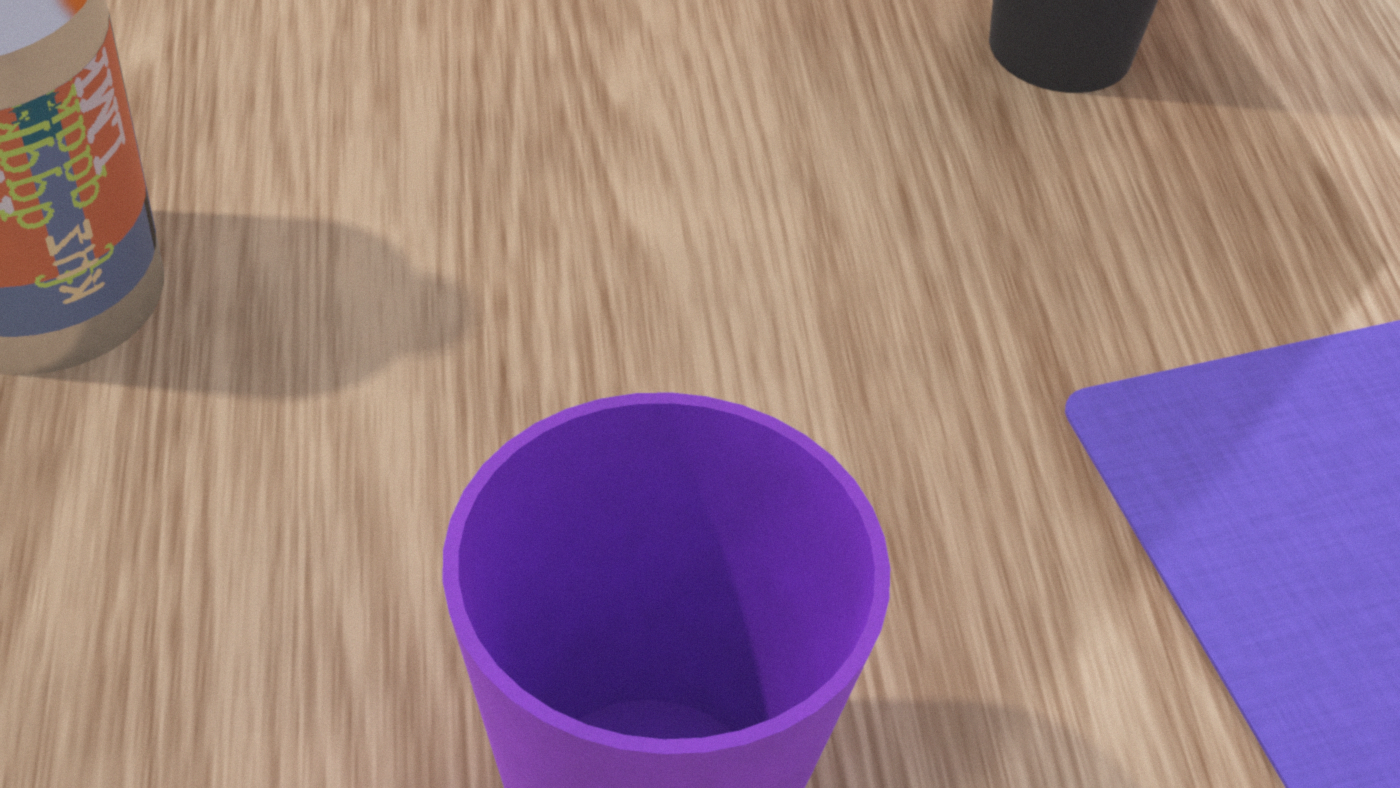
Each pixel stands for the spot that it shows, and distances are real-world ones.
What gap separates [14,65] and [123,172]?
0.181 feet

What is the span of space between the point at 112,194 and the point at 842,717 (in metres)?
0.231

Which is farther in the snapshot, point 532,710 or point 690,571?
point 690,571

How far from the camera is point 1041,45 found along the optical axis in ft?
1.995

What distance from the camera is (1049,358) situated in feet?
1.768

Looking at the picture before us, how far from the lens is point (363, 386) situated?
51.7 centimetres

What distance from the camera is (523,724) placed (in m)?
0.346

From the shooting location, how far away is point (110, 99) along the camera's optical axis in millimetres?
477

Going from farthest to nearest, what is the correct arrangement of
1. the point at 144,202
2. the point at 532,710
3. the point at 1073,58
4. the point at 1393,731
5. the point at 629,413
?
the point at 1073,58 > the point at 144,202 > the point at 1393,731 > the point at 629,413 > the point at 532,710

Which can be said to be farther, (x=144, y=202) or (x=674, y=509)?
(x=144, y=202)

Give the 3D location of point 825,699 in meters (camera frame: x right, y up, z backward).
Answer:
(0.023, -0.056, -0.344)

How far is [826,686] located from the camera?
1.135 ft

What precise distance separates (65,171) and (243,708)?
14.2 centimetres

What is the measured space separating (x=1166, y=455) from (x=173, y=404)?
27.0 centimetres

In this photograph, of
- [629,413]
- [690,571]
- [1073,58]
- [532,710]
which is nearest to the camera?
[532,710]

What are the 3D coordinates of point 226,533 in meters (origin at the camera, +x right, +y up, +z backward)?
(-0.121, -0.036, -0.481)

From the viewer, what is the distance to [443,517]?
0.488m

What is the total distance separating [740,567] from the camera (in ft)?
1.360

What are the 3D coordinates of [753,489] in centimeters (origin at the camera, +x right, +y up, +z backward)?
(1.1, -2.0, -39.9)

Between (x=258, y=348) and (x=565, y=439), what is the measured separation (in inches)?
6.58

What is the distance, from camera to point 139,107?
58.9cm

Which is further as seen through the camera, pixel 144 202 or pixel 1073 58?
pixel 1073 58

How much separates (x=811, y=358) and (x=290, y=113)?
0.614 feet
